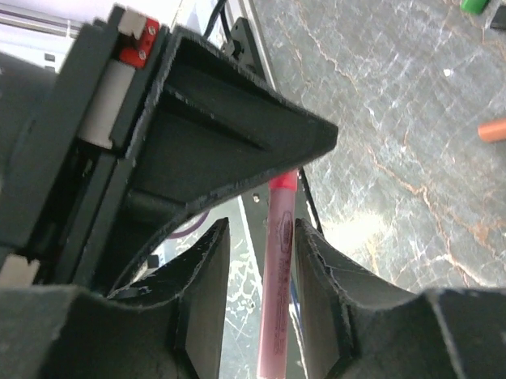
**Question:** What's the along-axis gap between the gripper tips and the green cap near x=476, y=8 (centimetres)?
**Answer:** 13.6 cm

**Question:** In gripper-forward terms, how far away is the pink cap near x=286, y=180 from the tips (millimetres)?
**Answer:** 10 mm

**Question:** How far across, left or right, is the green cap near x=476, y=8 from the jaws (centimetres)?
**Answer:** Right 12.9 cm

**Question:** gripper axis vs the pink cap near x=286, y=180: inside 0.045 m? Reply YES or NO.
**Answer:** YES

